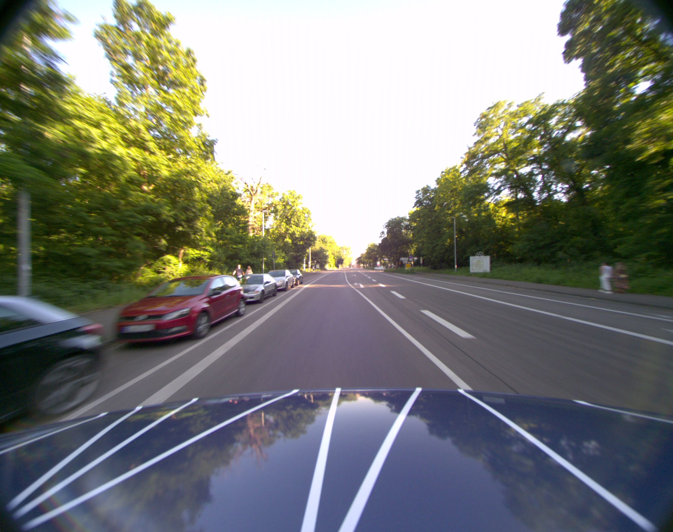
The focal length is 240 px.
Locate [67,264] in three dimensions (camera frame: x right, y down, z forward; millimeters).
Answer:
(-12017, -66, 10746)

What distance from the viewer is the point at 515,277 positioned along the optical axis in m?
21.5

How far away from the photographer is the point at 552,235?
2218cm

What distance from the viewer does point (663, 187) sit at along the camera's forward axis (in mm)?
12774

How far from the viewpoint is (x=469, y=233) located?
3786cm

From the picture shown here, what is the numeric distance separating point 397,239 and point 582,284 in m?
37.4

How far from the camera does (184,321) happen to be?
5.04 m

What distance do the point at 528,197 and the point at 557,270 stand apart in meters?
10.6

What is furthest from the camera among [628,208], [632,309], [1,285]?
[628,208]

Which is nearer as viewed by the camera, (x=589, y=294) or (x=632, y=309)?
(x=632, y=309)

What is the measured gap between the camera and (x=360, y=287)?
58.7 feet

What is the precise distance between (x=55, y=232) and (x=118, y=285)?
3.89 metres

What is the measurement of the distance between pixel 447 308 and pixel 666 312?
7393 millimetres

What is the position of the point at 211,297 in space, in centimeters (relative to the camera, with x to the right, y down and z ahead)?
(-312, 79, 596)

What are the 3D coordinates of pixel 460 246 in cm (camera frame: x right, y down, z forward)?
(2027, -311, 3881)

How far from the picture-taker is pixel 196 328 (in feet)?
17.1

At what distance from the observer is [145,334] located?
4.52m

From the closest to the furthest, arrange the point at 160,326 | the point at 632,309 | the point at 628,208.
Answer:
the point at 160,326 < the point at 632,309 < the point at 628,208

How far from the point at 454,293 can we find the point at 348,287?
7.57 metres

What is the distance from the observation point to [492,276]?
24674 mm

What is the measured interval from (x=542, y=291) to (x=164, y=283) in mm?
22826

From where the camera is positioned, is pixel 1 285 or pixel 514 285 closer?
pixel 1 285

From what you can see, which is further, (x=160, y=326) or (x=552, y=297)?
(x=552, y=297)
